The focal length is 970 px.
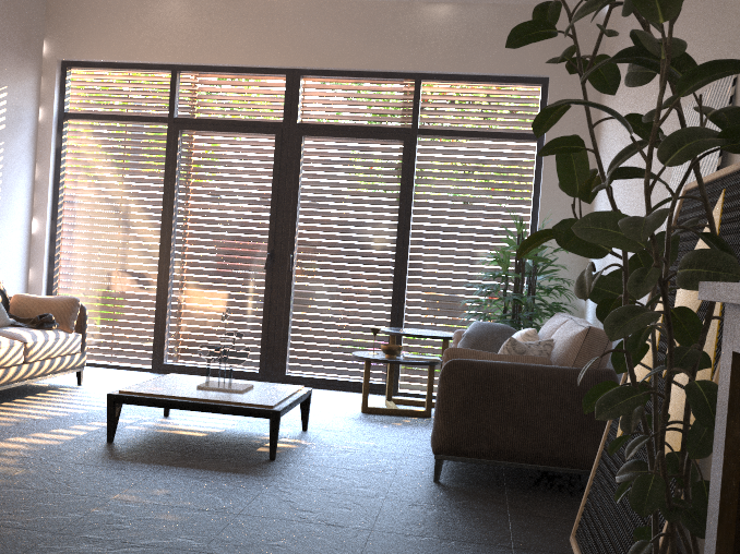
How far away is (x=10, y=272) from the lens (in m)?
8.67

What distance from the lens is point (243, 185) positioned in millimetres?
8992

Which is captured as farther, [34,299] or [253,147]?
[253,147]

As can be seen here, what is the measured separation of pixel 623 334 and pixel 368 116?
6.90m

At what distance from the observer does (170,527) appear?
157 inches

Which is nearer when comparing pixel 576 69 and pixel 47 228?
pixel 576 69

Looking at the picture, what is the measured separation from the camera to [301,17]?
8749mm

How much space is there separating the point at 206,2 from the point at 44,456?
16.8 feet

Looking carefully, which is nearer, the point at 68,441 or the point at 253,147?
the point at 68,441

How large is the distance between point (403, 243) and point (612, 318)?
6557mm

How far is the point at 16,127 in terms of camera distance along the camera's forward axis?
8.61m

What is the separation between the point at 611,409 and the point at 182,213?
7.15 meters

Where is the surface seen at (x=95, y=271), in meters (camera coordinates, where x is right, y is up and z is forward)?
(-2.64, 0.06, 9.16)

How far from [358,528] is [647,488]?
6.88 feet

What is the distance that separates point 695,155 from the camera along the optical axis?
7.00 feet

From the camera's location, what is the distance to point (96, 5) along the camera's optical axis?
896 cm

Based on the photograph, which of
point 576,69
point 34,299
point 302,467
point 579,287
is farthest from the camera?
point 34,299

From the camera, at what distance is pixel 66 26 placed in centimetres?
899

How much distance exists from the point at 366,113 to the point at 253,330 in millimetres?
2256

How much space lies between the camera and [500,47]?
8.56 m

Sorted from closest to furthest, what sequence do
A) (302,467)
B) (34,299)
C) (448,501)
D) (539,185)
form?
(448,501) → (302,467) → (34,299) → (539,185)

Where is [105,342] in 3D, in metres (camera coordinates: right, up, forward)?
(-2.55, -0.64, 9.15)

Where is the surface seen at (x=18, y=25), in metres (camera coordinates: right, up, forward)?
(-3.15, 2.26, 8.50)
